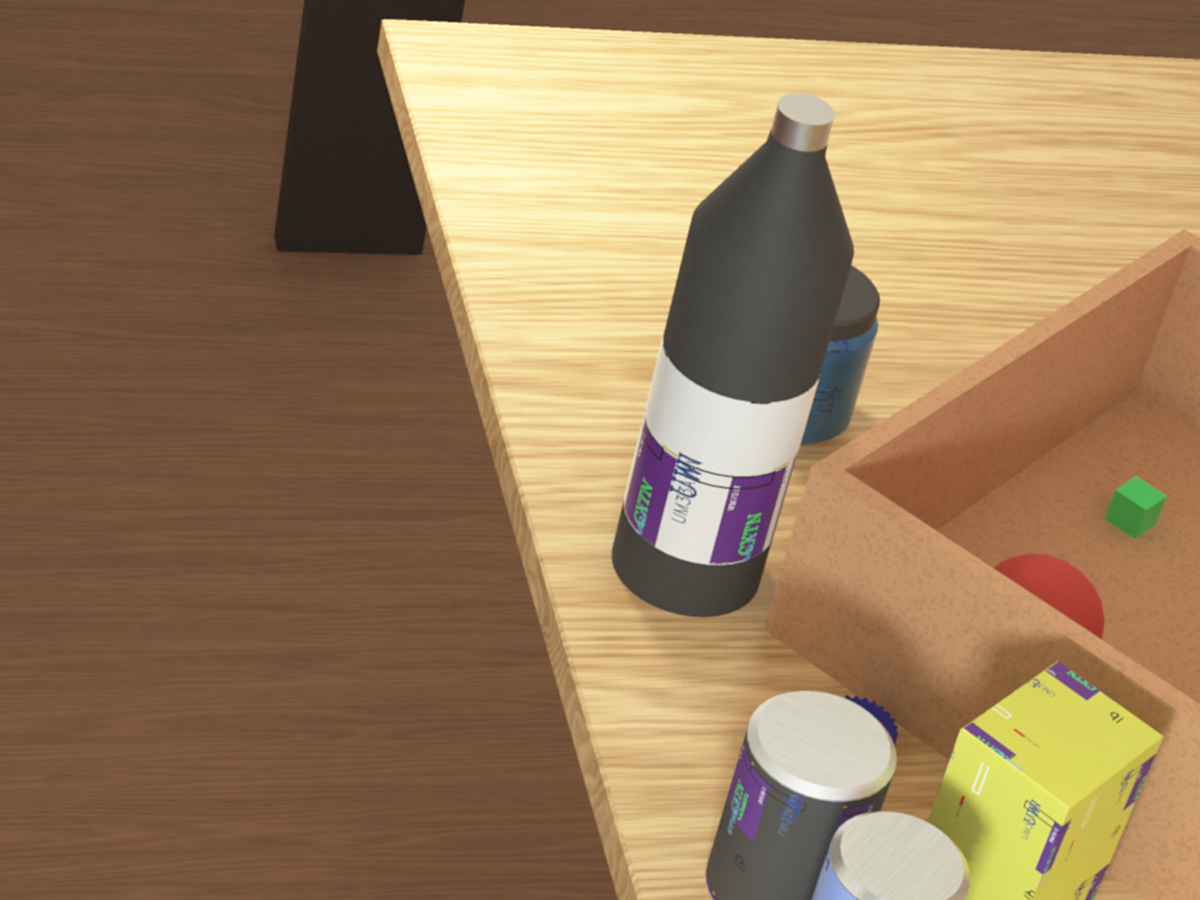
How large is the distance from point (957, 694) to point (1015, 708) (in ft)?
0.443

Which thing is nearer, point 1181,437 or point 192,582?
point 1181,437

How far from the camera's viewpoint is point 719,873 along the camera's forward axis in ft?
4.459

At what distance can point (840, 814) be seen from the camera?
1.302 meters

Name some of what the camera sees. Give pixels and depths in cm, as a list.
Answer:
- can (796, 794): 129.7 cm
- bottle (736, 373): 143.8 cm

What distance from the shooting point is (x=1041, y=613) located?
4.627ft

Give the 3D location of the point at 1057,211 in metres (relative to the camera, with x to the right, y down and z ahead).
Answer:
(0.329, -0.172, 1.962)

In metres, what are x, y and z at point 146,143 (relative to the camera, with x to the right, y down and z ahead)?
(-0.589, -0.398, 3.541)

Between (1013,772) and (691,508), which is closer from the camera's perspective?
(1013,772)

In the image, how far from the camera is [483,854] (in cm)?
267.1

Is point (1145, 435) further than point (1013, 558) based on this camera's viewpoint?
Yes

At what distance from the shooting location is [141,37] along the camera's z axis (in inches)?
147.35

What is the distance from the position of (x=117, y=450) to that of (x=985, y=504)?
1.583 m

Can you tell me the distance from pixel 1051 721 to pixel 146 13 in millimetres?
2711

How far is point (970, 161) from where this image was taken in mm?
1995

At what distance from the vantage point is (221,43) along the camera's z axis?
3.768 meters

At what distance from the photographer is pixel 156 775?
2675mm

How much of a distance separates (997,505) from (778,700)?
14.94 inches
